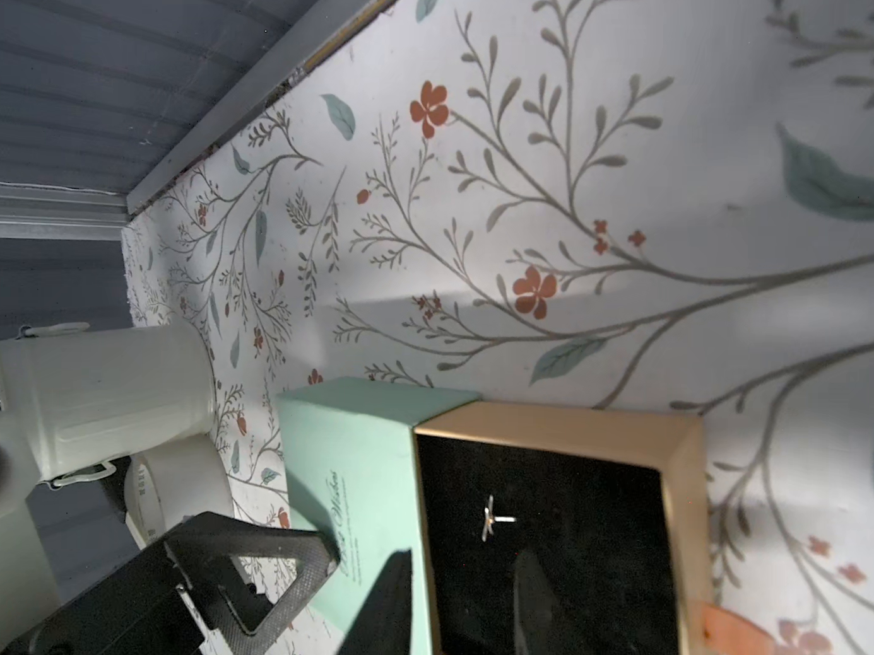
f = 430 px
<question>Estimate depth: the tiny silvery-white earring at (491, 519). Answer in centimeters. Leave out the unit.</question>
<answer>12.7</answer>
